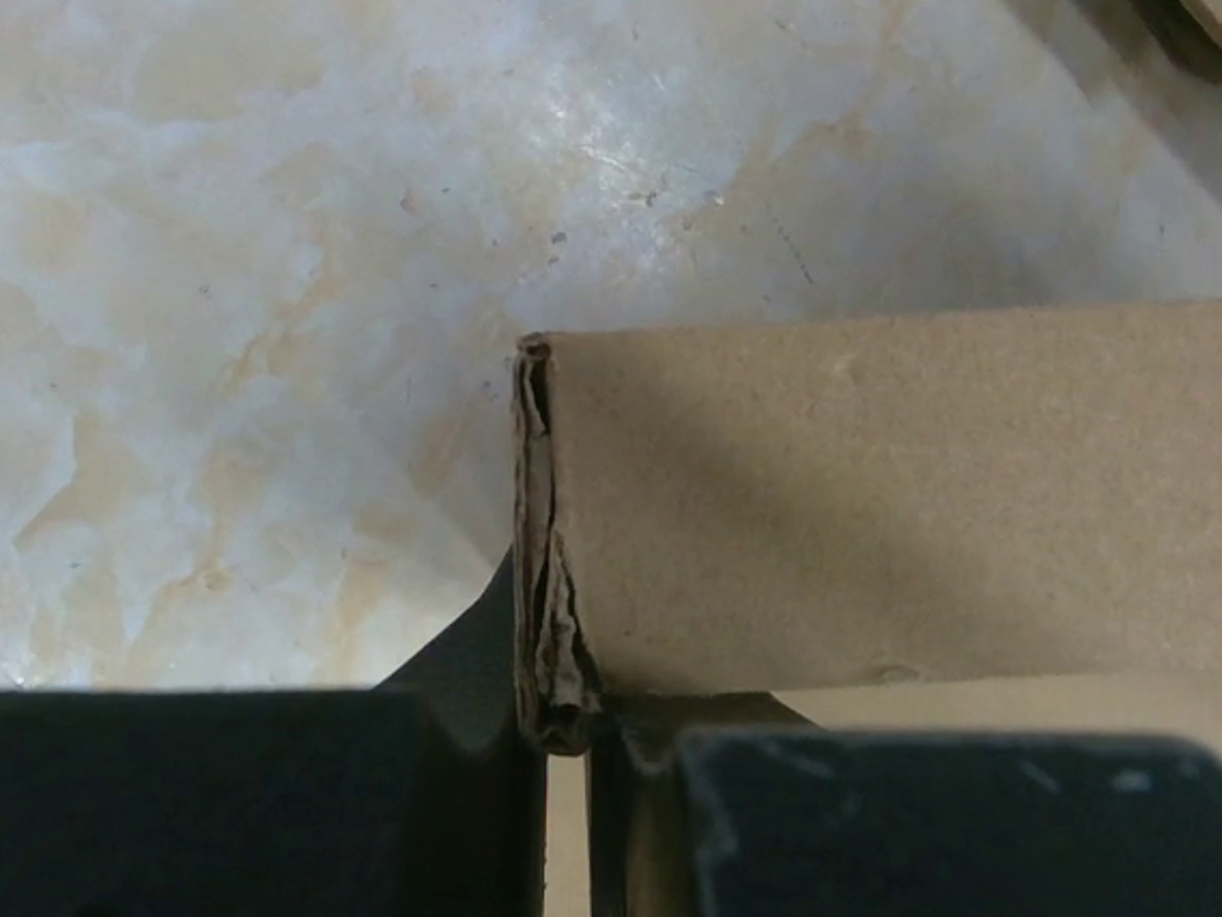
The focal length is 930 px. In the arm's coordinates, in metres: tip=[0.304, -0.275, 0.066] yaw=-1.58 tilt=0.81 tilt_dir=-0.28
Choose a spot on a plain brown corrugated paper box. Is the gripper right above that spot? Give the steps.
Plain brown corrugated paper box: at (1117, 487)
Going straight down, the gripper lands at: (505, 486)
Gap right in the image ≈ 0.022 m
Gap up in the image ≈ 0.021 m
Image right, in the arm's axes = (cos(yaw), sin(yaw)) = (cos(-1.58), sin(-1.58)) = (-0.009, -1.000)
Image up, in the arm's axes = (-sin(yaw), cos(yaw)) = (1.000, -0.009)
Move = gap right * image right + gap up * image up = 0.022 * (-0.009, -1.000) + 0.021 * (1.000, -0.009) = (0.021, -0.022) m
New position = tip + move = (0.304, -0.275) + (0.021, -0.022) = (0.325, -0.297) m
Distance to move = sqrt(0.021^2 + (-0.022)^2) = 0.030 m
Lined up (within 0.02 m)? 0.030 >= 0.02, so no
